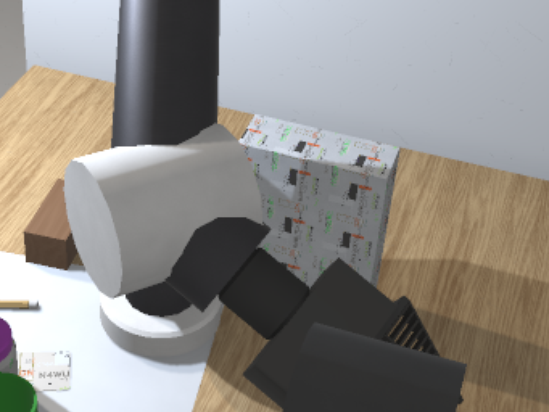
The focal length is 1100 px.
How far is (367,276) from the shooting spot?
1172mm

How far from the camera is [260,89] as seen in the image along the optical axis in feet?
4.957

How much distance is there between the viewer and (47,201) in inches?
50.29

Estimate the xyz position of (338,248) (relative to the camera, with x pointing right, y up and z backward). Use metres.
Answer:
(0.067, -0.044, -1.163)

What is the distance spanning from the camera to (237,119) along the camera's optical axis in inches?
60.01

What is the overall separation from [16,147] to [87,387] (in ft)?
1.435

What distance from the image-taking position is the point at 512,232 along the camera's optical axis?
1371 mm

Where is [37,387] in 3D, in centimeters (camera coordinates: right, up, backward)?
(-23.9, -18.3, -111.2)

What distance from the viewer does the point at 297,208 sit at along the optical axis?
1.149 m

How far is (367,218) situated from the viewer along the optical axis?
1.128m

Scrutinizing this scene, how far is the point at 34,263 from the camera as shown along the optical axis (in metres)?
1.257

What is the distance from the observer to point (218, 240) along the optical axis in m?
0.749

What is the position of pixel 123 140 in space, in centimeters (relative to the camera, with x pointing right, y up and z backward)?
(-10.7, 4.6, -77.5)
